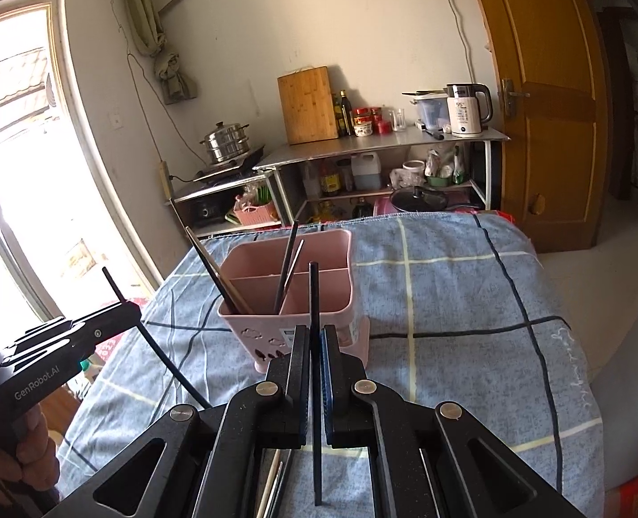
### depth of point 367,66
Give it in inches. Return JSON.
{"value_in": 48.8}

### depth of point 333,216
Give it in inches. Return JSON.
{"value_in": 66.5}

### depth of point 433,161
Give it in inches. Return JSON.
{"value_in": 51.9}

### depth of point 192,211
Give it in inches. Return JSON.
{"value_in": 63.4}

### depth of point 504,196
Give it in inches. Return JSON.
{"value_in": 45.7}

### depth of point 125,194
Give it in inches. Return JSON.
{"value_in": 46.7}

